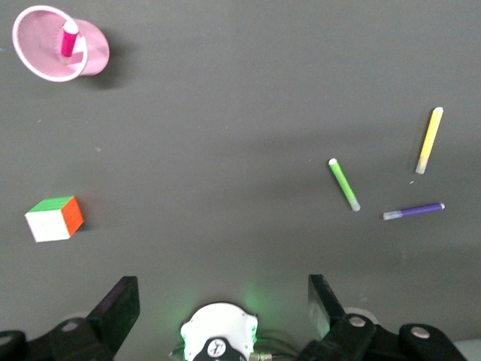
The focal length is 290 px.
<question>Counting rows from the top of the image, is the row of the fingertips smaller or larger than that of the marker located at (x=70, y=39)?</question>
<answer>larger</answer>
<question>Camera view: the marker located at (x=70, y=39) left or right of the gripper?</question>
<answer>left</answer>
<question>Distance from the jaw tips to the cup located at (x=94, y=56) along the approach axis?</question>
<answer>27.6 cm</answer>
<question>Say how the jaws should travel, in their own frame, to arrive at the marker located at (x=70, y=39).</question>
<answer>left 21.7 cm / up 23.2 cm / forward 23.6 cm</answer>
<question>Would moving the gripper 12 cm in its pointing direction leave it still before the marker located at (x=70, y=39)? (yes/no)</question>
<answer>yes</answer>
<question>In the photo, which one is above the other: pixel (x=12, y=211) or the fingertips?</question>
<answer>pixel (x=12, y=211)</answer>
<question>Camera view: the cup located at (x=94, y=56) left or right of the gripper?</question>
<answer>left</answer>
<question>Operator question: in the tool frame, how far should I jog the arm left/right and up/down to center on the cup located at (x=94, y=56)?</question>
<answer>left 20.6 cm / up 22.3 cm</answer>
